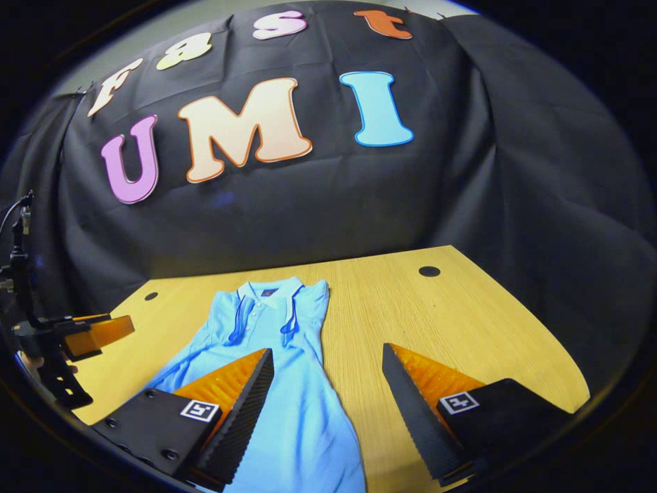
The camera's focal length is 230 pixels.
Tell me which of the table located at <471, 326> and the spot at <399, 124> sits nearer to the lens.
the table located at <471, 326>
Tell me which of the spot at <450, 214> and the spot at <194, 144> sits nearer to the lens.
the spot at <194, 144>
Where along the depth axis is the spot at <230, 202>, counting from the camera? Roughly is fine.
about 0.57 meters
